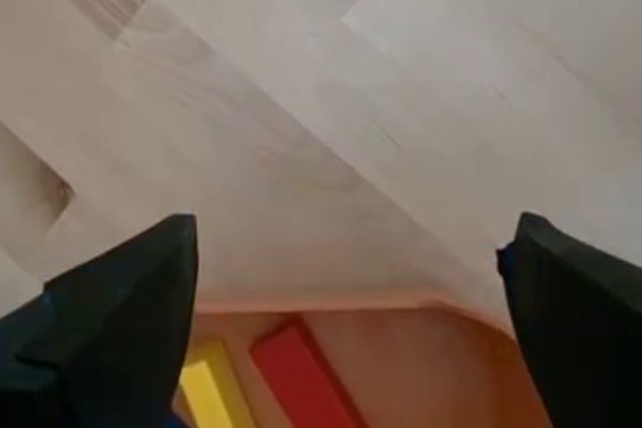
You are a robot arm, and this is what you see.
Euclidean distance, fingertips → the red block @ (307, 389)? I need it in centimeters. About 19.4 cm
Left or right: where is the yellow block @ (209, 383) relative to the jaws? Left
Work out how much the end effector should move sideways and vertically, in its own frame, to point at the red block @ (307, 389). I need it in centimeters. Left 0.6 cm; down 14.8 cm
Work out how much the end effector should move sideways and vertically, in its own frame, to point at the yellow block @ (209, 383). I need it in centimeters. Left 4.7 cm; down 14.1 cm
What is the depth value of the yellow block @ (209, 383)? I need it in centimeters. About 27.1 cm
